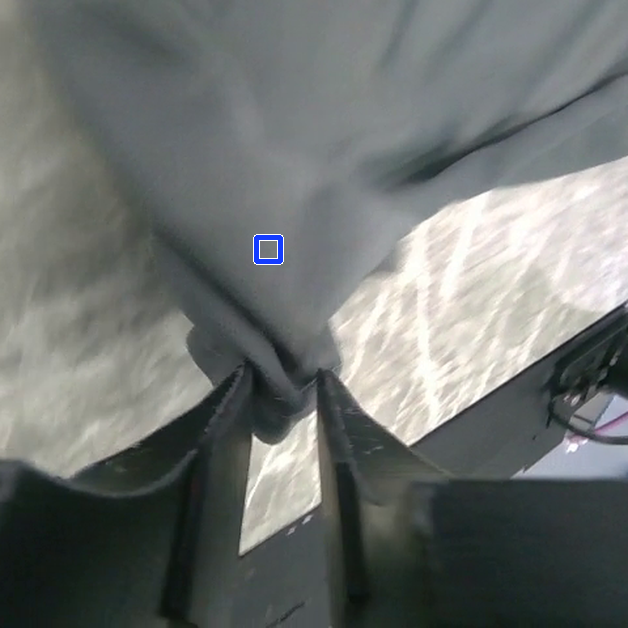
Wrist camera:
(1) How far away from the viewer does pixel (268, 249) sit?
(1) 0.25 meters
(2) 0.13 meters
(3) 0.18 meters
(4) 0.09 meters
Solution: (3)
